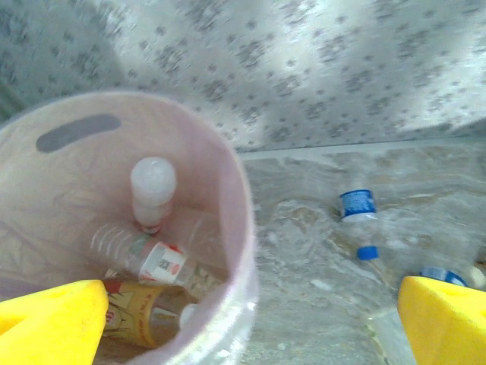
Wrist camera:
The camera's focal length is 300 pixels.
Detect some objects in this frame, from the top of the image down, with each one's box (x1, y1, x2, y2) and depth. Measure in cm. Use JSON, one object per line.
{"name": "pink trash bin", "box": [0, 91, 257, 365], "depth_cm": 34.5}
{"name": "clear plastic bottle", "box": [131, 157, 177, 233], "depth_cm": 35.5}
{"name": "clear plastic bottle", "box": [339, 167, 380, 261], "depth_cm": 49.7}
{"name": "clear plastic bottle", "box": [158, 207, 226, 268], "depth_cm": 37.0}
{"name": "clear plastic bottle", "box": [90, 223, 222, 300], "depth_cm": 40.3}
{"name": "clear plastic bottle", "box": [420, 230, 484, 288], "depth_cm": 51.0}
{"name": "clear plastic bottle", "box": [103, 279, 197, 348], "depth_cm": 30.2}

